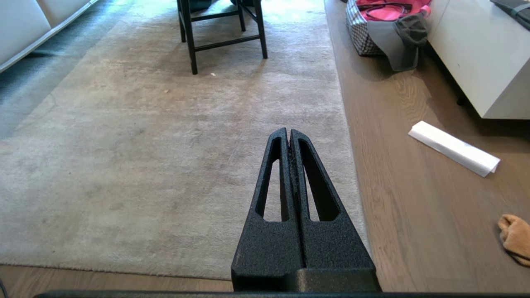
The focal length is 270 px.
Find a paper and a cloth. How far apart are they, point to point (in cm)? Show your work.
Paper: pixel (466, 154), depth ≈ 96.7 cm
Cloth: pixel (514, 227), depth ≈ 76.8 cm
Difference across the image ≈ 20.8 cm
Depth difference = 96.7 − 76.8 = 19.9 cm
Distance = √(difference across the image² + depth difference²) = √(20.8² + 19.9²) = 28.8 cm
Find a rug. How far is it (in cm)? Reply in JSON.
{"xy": [133, 135], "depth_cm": 110.4}
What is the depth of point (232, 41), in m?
1.364
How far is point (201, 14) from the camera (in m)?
1.826
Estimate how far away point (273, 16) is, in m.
1.826
